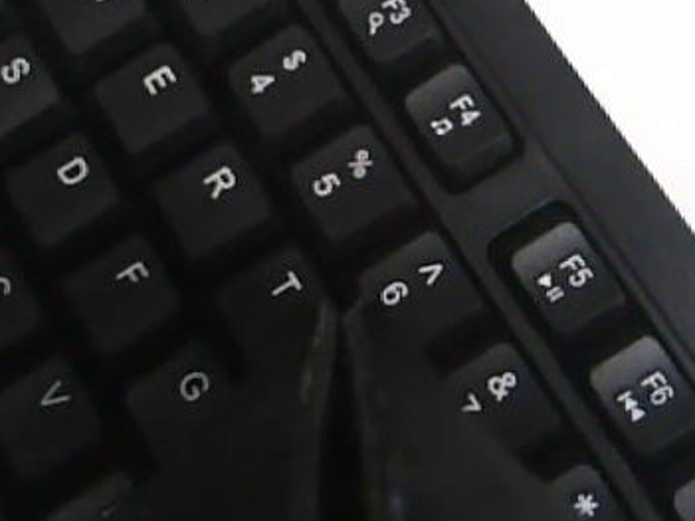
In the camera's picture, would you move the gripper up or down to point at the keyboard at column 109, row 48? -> Up
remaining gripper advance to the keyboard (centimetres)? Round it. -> 5 centimetres
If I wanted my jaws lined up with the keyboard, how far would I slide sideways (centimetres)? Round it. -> Left by 3 centimetres
